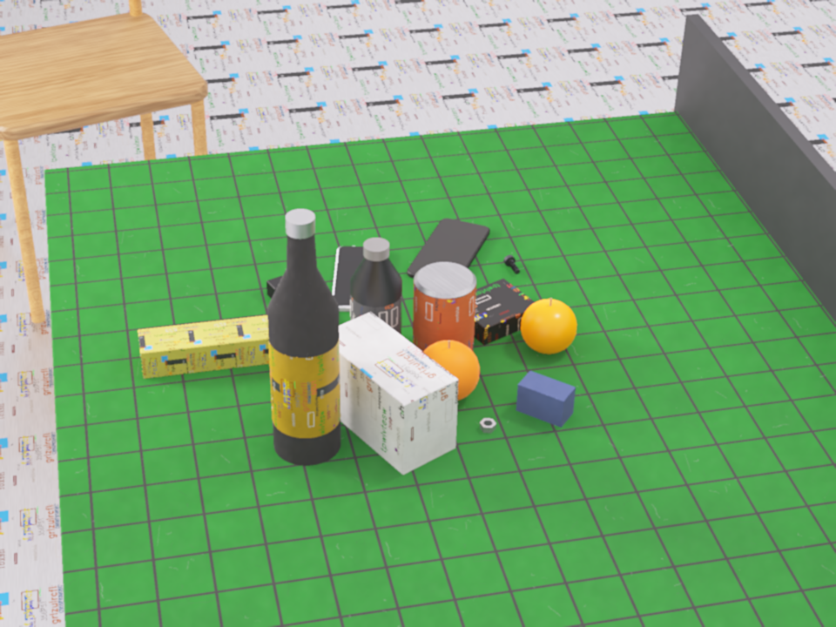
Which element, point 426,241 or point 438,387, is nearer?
point 438,387

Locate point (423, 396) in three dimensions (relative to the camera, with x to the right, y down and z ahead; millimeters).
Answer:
(6, 89, 1645)

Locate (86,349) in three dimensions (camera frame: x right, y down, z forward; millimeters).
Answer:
(-403, 44, 1865)

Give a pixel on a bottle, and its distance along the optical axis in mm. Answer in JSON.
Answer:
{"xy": [304, 353], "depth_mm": 1608}

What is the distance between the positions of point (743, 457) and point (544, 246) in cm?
47.2

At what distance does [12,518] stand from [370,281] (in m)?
1.23

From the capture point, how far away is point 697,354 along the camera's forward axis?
1878 millimetres

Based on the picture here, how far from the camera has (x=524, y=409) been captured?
1.77 meters

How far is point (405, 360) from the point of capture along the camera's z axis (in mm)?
1695

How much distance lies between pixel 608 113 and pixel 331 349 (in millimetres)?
2500

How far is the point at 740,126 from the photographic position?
2.16m

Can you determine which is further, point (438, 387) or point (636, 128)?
point (636, 128)

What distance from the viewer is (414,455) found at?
66.28 inches

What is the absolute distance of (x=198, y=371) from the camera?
6.007 feet

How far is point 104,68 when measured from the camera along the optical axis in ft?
10.30

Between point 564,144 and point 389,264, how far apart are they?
2.018 ft

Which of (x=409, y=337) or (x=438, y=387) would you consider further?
(x=409, y=337)

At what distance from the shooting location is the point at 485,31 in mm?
4378

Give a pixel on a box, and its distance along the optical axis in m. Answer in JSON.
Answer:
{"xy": [204, 347], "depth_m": 1.812}
